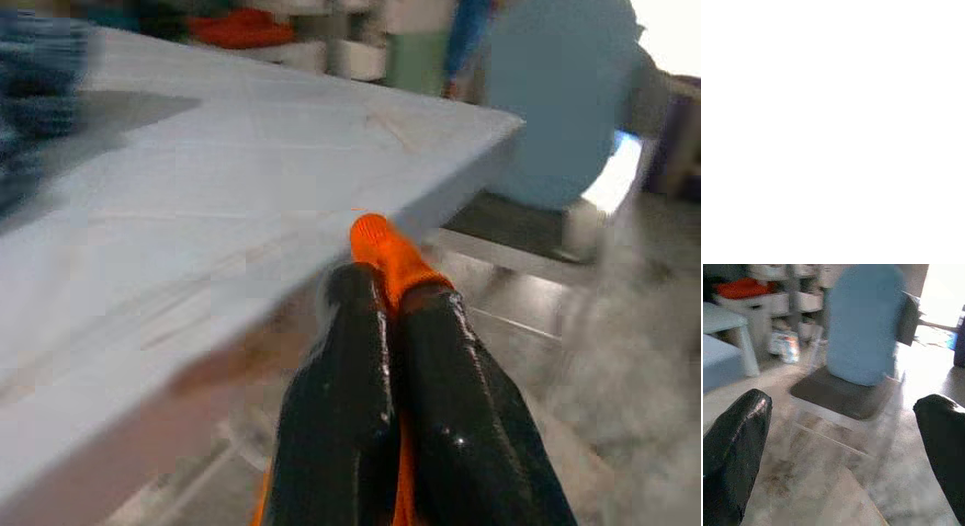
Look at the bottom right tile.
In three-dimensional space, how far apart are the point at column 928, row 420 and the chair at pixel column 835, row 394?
Roughly 771 millimetres.
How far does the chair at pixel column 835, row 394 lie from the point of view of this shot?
865 millimetres.
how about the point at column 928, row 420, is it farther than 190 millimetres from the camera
No.
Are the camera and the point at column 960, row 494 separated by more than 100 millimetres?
No.
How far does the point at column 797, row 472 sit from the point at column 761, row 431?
roughly 1011 millimetres
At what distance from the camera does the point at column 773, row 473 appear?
Looks like 1010 millimetres.
